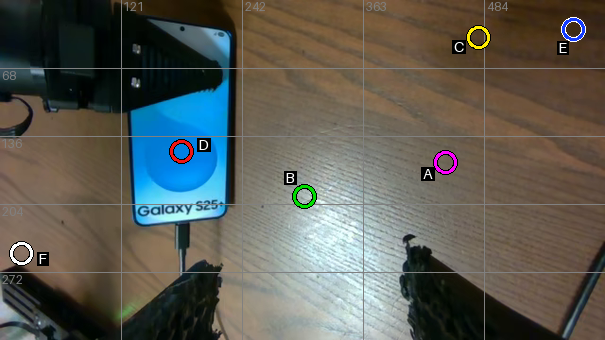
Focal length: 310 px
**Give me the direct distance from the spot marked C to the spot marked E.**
4.4 cm.

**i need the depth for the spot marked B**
24.9 cm.

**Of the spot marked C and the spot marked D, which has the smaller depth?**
The spot marked C.

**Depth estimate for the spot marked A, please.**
20.1 cm.

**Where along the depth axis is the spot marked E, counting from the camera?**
16.2 cm.

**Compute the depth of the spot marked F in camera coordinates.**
47.4 cm.

